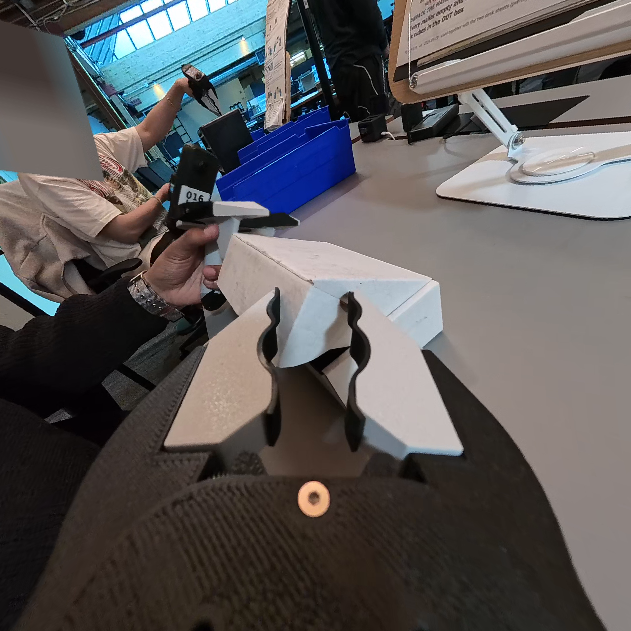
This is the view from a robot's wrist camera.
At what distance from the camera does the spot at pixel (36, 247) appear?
1000 mm

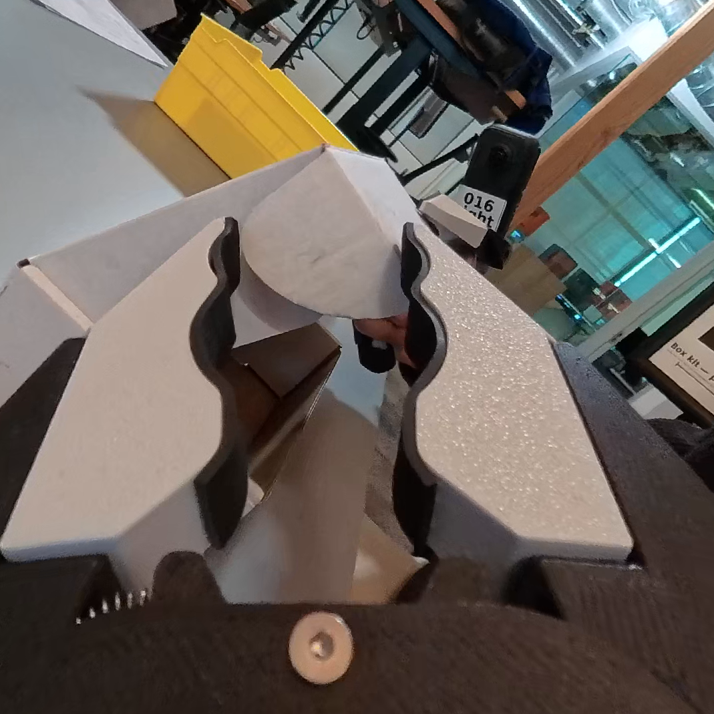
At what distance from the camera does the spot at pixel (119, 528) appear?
66 mm

